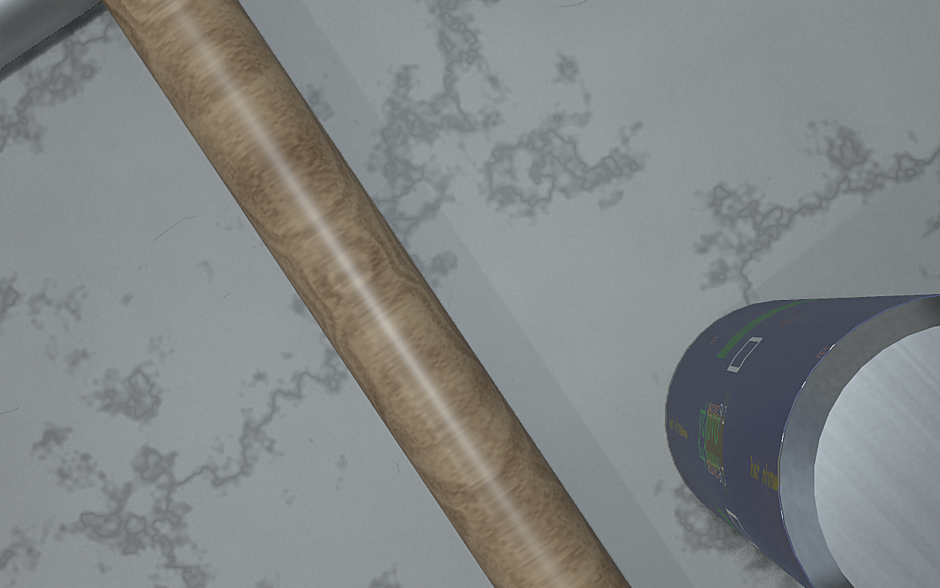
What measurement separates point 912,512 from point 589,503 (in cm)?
13.9

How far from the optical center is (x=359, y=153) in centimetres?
34.9

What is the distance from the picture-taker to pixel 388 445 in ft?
1.143

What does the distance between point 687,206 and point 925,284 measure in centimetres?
5.7

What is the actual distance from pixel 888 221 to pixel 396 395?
0.120 meters

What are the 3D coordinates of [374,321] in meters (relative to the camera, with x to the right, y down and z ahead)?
(-0.020, 0.006, 0.323)

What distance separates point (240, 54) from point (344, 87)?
3.1cm

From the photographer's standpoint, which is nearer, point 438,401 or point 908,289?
point 438,401

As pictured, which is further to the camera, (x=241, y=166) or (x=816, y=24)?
(x=816, y=24)

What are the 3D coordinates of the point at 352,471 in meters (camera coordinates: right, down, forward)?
(-0.027, 0.041, 0.348)

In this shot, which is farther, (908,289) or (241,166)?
(908,289)

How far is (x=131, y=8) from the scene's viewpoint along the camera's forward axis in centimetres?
32.6

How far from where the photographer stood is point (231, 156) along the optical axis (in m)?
0.326

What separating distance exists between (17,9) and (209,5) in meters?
0.041

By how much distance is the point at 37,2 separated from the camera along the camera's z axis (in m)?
0.327

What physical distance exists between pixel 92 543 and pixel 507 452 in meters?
0.100

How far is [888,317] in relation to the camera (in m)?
0.218

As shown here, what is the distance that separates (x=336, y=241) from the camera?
1.061 feet

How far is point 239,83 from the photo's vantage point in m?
0.324

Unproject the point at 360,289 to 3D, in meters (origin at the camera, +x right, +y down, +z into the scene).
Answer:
(-0.023, -0.001, 0.323)

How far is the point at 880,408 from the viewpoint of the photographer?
0.704 ft
